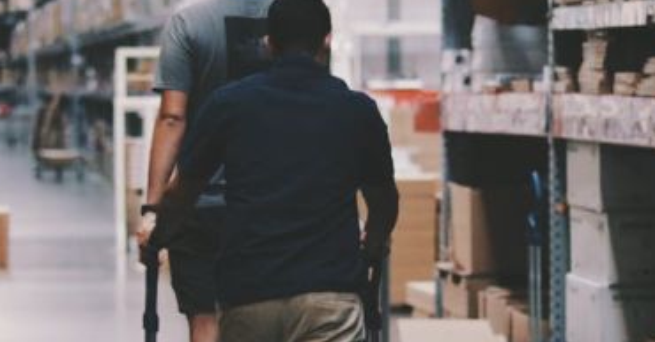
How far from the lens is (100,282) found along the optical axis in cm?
1348

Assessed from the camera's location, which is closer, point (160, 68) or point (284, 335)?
point (284, 335)

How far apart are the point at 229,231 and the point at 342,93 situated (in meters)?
0.43

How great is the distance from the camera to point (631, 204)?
7348 mm

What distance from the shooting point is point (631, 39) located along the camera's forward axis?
300 inches

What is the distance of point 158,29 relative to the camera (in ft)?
61.5

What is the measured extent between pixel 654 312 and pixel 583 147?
2.29 feet

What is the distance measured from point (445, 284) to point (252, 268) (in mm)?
5068

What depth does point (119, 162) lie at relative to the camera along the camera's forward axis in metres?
16.0

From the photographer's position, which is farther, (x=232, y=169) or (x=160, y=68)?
(x=160, y=68)

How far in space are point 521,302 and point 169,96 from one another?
3.45 m

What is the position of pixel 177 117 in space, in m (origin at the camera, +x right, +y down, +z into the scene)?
(-0.44, -0.16, 5.58)

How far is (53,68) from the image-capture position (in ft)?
119

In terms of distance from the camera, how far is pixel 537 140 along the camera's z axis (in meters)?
9.47

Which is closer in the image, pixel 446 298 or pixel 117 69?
pixel 446 298

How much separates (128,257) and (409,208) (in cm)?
443

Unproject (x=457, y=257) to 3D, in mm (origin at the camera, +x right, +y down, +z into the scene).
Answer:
(626, 418, 9195)

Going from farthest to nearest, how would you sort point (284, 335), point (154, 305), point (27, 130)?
point (27, 130) → point (154, 305) → point (284, 335)

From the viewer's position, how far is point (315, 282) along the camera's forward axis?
14.5 ft

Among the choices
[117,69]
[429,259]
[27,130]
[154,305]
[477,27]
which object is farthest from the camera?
[27,130]

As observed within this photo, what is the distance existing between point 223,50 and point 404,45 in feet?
35.2

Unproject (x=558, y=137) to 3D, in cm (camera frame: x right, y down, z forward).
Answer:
(93, -14, 773)

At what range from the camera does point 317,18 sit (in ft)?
15.0
